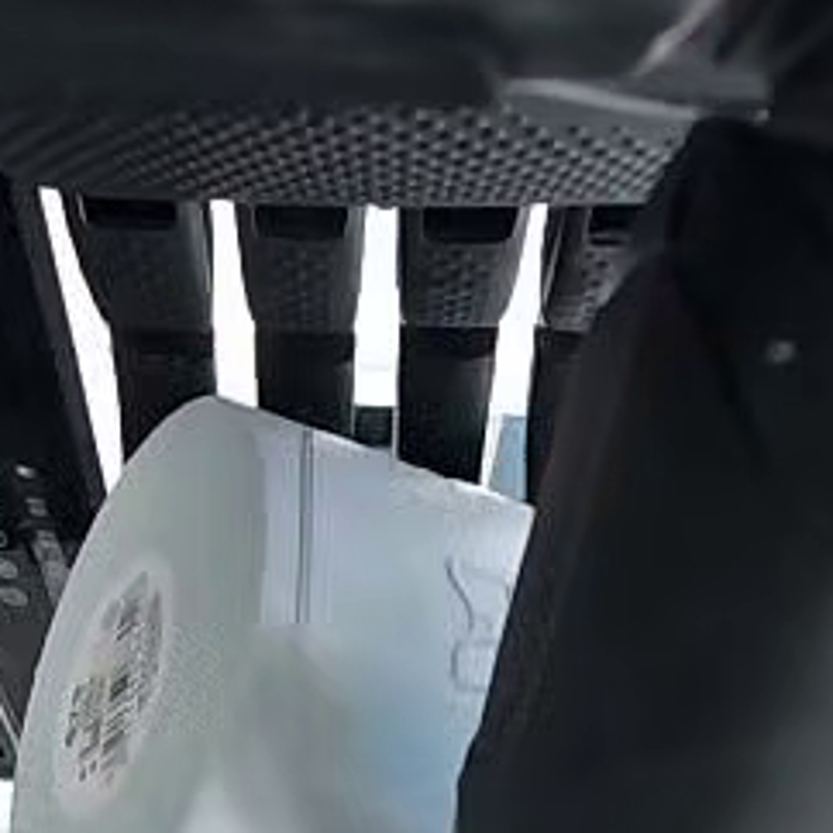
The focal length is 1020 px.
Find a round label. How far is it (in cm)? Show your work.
Location: (101, 731)
Edges: (83, 812), (145, 565)
Span in the image = sqrt((145 - 83)**2 + (812 - 565)**2) = 255 px
True span ~ 2.9 cm
Depth = focal length * true span / span in the image = 1020 * 2.9 / 255 = 11.6 cm
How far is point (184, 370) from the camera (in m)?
0.15
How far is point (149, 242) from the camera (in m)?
0.12
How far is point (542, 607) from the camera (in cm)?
6.1
